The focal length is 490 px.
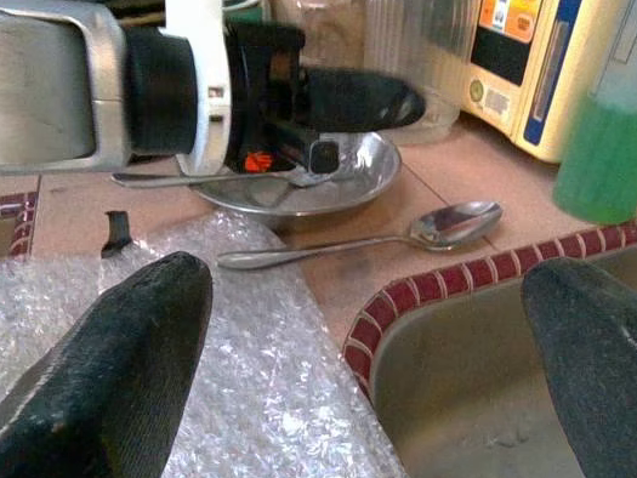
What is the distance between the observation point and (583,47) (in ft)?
1.07

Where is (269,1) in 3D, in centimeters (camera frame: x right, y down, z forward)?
(-4.7, -22.7, 47.4)

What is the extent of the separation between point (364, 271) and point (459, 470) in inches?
7.21

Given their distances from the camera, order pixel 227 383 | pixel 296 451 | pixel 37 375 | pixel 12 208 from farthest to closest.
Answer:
pixel 12 208
pixel 227 383
pixel 296 451
pixel 37 375

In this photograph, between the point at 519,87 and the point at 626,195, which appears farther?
the point at 519,87

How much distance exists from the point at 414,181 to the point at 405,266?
110 millimetres

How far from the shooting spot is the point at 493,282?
12.15 inches

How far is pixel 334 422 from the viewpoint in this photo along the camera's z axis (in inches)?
7.68

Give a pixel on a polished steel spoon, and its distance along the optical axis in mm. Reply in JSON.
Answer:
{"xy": [359, 242], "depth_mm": 316}

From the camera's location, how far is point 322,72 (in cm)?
22.1

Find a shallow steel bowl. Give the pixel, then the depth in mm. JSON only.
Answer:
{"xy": [314, 192], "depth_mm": 364}

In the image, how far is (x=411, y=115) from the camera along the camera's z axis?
24.7 cm

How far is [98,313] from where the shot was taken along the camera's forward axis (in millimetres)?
72

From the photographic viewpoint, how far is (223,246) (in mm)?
291

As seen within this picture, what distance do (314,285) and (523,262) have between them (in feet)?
0.47

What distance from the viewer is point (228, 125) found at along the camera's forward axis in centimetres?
19.4

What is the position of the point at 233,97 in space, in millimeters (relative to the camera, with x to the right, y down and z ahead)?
(-34, -56, 195)

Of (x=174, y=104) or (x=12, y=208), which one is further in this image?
(x=12, y=208)

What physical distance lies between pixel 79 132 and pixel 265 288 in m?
0.12
